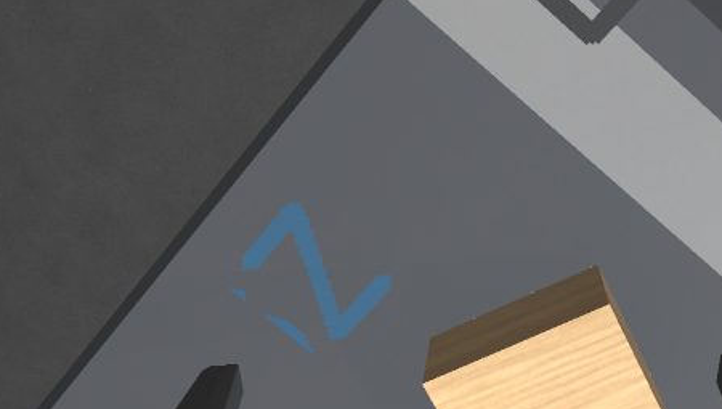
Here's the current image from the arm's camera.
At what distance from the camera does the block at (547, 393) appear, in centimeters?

13 cm

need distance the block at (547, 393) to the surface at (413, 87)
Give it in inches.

2 in

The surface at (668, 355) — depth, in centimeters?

14 cm

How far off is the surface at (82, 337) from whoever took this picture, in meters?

1.24 m

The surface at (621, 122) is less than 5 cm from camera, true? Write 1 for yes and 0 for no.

0

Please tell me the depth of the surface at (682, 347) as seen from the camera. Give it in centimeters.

14 cm

